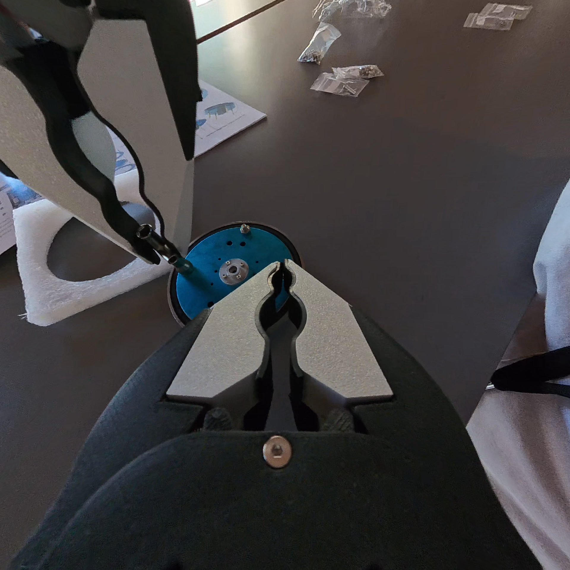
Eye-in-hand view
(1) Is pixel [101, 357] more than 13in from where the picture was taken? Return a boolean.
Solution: False
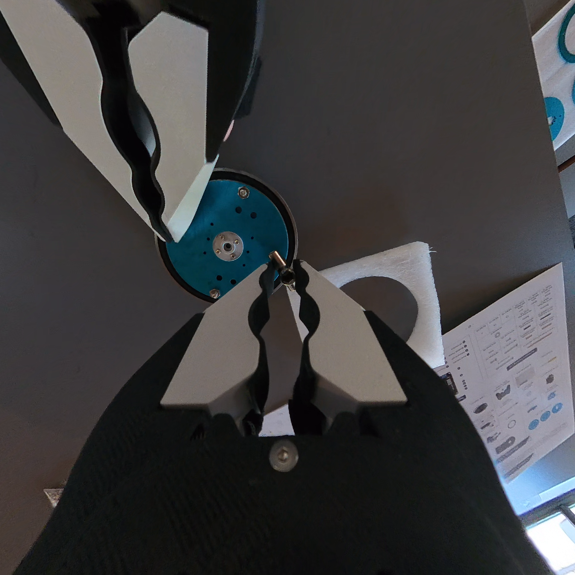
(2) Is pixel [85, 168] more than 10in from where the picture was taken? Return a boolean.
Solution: False
